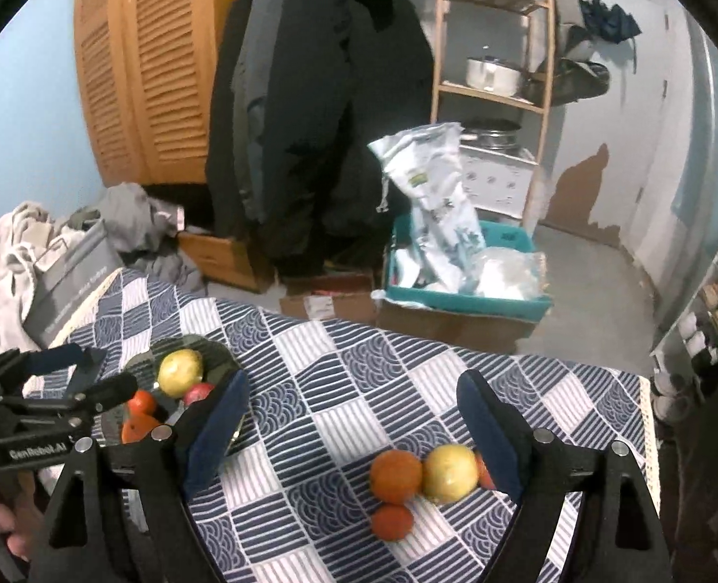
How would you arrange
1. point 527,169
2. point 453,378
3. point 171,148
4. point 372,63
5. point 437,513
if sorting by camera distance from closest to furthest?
point 437,513 < point 453,378 < point 372,63 < point 527,169 < point 171,148

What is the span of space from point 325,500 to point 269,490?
0.064 m

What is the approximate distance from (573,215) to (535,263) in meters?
1.309

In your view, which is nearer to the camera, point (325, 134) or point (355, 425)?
point (355, 425)

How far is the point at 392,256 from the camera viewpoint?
619mm

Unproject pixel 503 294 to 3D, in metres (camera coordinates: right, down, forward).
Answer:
(0.295, 0.006, 0.569)

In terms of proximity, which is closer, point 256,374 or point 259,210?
point 256,374

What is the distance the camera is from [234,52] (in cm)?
47.1

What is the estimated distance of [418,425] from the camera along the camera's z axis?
1.183 ft

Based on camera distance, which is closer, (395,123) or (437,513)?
(437,513)

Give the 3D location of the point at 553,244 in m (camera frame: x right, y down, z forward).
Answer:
(1.038, -0.249, 1.353)

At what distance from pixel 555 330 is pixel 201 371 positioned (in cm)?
111.6

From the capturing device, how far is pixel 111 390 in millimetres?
123

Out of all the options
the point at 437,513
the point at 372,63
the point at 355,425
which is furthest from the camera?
the point at 372,63

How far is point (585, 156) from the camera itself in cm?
112.9

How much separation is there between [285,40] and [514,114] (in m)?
0.745

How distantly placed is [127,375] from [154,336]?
1.240 feet

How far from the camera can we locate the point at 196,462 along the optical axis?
64 mm

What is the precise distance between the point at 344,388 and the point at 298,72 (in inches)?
22.10

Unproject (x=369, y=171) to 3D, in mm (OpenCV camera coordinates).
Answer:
(23, -250, 597)

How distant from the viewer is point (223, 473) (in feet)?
0.977

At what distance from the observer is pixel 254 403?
375 millimetres

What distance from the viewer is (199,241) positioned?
37.09 inches
